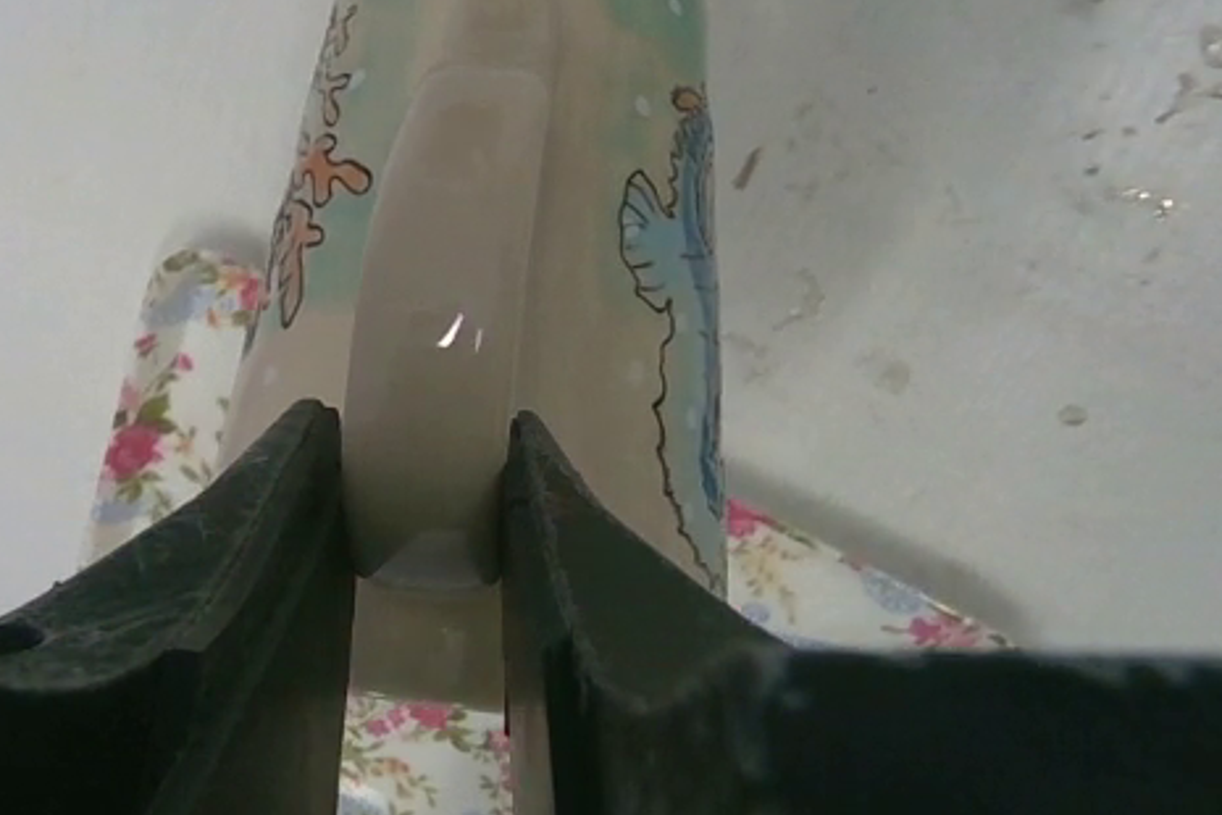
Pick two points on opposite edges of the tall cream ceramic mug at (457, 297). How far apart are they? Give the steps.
Physical size ~ 7.1 cm
Edges: (267, 303), (716, 290)
Apparent size = sqrt((716 - 267)**2 + (303 - 290)**2) = 449 px
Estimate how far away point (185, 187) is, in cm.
36.6
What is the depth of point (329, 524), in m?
0.101
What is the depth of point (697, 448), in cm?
16.8
